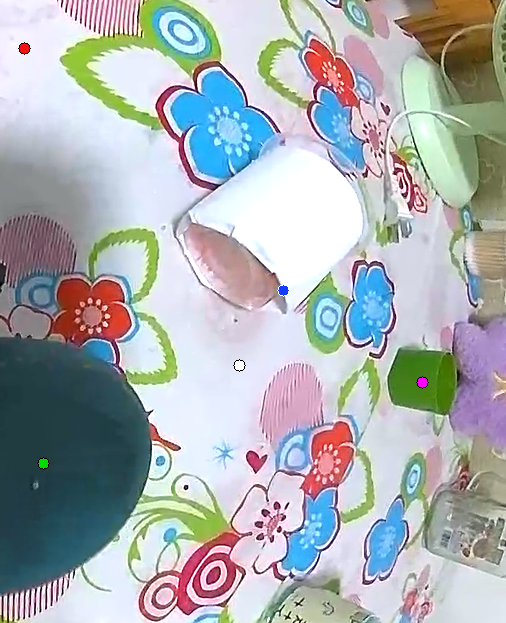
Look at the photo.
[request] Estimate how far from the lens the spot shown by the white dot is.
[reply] 11.1 inches
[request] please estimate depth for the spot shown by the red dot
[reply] 7.7 inches
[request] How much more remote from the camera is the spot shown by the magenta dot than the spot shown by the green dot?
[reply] 12.0 inches
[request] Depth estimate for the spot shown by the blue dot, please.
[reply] 8.9 inches
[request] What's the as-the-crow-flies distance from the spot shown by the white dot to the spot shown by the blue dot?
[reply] 2.8 inches
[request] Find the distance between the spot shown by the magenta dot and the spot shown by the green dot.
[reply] 14.0 inches
